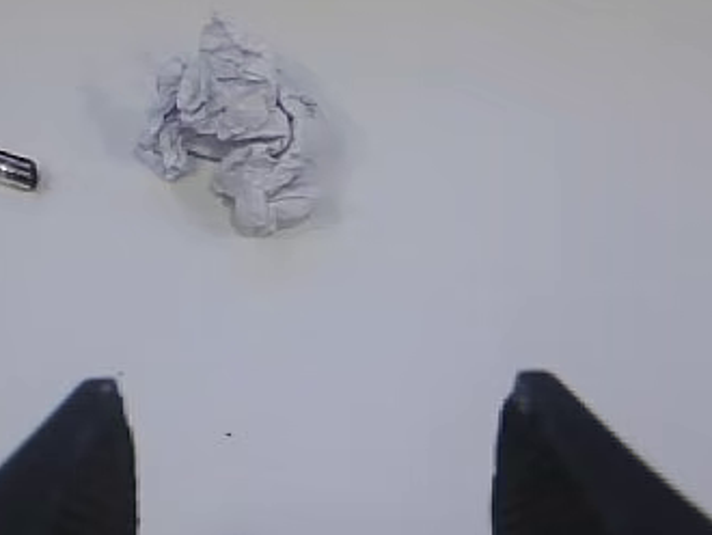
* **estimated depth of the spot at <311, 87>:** 45.5 cm.
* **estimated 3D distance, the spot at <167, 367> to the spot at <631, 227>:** 19.3 cm.
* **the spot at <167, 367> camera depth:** 37.2 cm.
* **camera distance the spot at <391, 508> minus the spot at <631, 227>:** -7.7 cm.
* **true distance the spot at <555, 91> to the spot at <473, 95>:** 3.8 cm.
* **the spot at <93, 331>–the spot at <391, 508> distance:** 12.1 cm.
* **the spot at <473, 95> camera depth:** 46.2 cm.
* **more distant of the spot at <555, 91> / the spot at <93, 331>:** The spot at <555, 91>.
